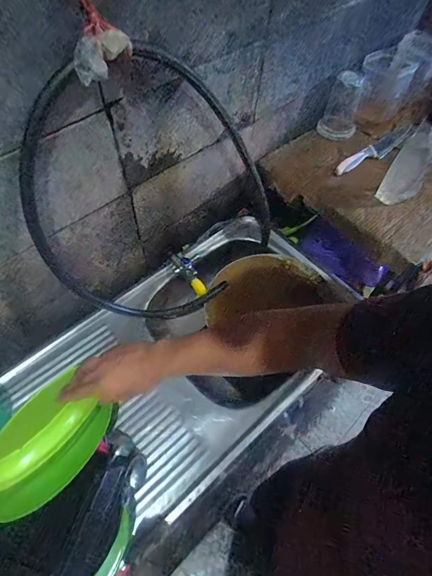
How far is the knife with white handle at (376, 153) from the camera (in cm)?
80.8
